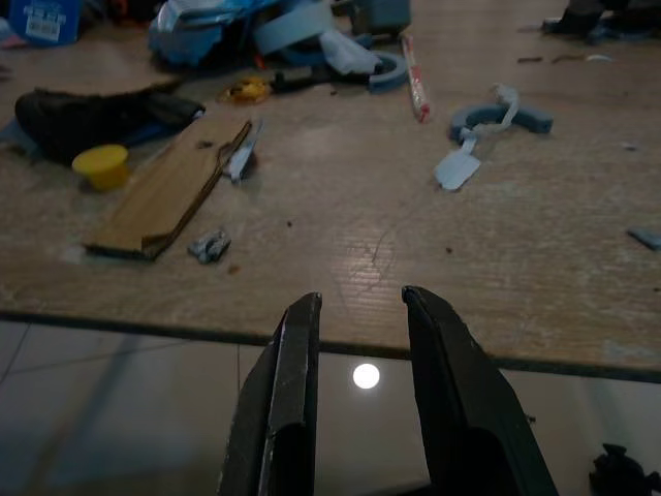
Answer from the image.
what depth is the white torn slip at
a. 112 millimetres
b. 514 millimetres
c. 52 millimetres
d. 240 millimetres
Answer:
d.
How far should the jaws open to grab the small crumpled grey scrap?
a. 31 millimetres
b. 51 millimetres
c. 19 millimetres
Answer:
c.
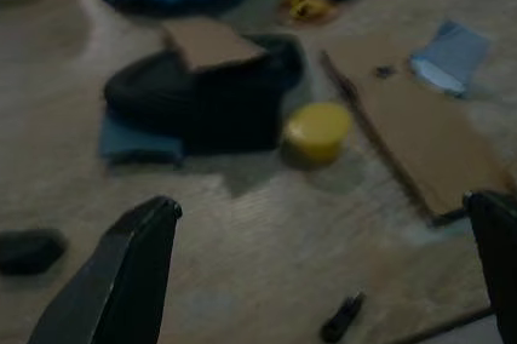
what depth is the flat cardboard strip at
a. 80 millimetres
b. 240 millimetres
c. 139 millimetres
Answer:
b.
How far should the jaws open to grab the small grey-blue paper scrap?
a. 67 millimetres
b. 31 millimetres
Answer:
b.
